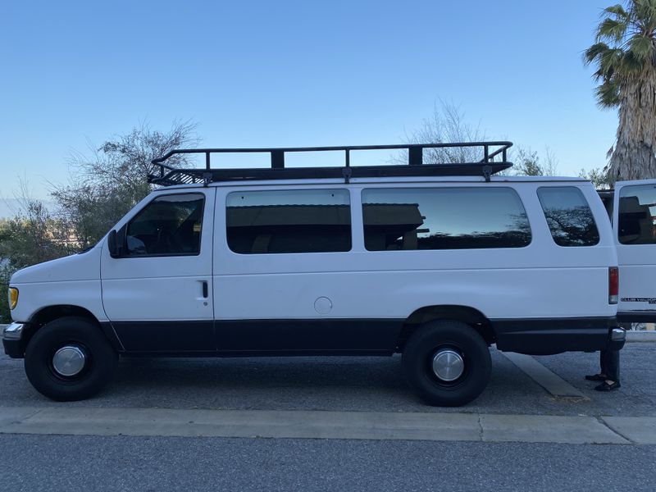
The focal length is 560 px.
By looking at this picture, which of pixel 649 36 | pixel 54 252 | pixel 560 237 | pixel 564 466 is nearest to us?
pixel 564 466

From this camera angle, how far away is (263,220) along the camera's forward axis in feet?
17.5

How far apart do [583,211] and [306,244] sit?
2618 mm

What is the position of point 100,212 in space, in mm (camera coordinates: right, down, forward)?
(-5145, -751, 12570)

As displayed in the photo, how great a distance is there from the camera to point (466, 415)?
5.15 metres

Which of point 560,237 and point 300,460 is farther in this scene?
point 560,237

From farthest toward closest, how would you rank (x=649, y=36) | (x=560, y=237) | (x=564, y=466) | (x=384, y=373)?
(x=649, y=36) > (x=384, y=373) > (x=560, y=237) > (x=564, y=466)

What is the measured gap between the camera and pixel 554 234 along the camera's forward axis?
519 centimetres

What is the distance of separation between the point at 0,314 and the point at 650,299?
10.2 m

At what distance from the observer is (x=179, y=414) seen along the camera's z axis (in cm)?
521

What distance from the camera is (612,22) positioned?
15.5 metres

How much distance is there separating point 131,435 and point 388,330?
2.43 meters

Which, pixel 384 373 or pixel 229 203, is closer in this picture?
pixel 229 203

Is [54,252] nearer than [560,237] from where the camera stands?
No

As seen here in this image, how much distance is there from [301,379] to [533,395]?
2513 millimetres

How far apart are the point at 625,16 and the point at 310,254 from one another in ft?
48.0

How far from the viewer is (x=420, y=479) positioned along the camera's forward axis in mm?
3838

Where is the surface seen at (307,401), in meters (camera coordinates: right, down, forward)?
(-0.21, 1.56, 5.59)

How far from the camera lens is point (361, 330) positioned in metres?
5.27

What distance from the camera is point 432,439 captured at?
14.9ft

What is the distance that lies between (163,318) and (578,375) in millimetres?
4738

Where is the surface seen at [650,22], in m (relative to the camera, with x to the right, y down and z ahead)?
(8.66, -5.99, 14.91)

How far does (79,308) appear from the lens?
5.50m
